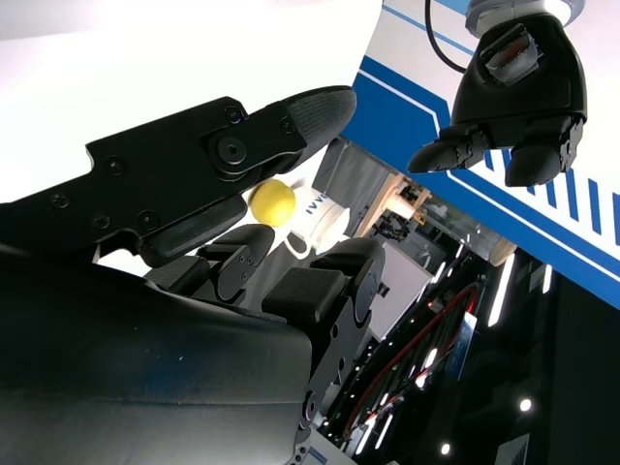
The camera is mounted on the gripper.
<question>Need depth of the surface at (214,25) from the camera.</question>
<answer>The surface at (214,25) sits about 10.8 inches away.</answer>
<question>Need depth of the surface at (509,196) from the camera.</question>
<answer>The surface at (509,196) sits about 41.6 inches away.</answer>
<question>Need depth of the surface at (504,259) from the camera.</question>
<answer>The surface at (504,259) sits about 54.0 inches away.</answer>
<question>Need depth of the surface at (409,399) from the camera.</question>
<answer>The surface at (409,399) sits about 158.0 inches away.</answer>
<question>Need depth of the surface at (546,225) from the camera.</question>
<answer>The surface at (546,225) sits about 40.8 inches away.</answer>
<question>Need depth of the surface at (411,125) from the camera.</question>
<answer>The surface at (411,125) sits about 43.8 inches away.</answer>
